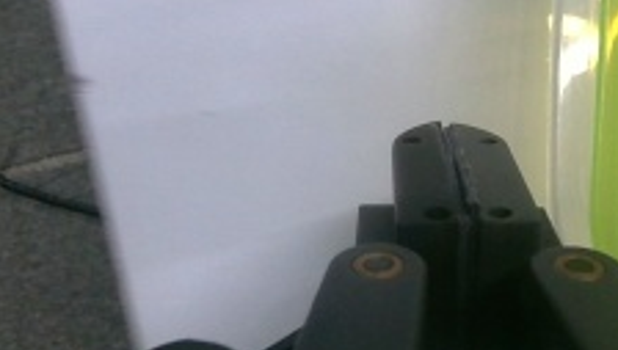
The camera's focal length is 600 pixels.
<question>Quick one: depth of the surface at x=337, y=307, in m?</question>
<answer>0.07 metres</answer>
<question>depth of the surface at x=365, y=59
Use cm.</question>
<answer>13 centimetres</answer>
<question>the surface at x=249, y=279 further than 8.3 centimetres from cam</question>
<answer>Yes</answer>
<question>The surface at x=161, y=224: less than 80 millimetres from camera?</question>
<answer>No</answer>
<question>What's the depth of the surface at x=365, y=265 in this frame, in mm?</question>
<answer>78 millimetres</answer>
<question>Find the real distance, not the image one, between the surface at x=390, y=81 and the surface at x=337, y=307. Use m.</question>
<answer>0.07 metres</answer>
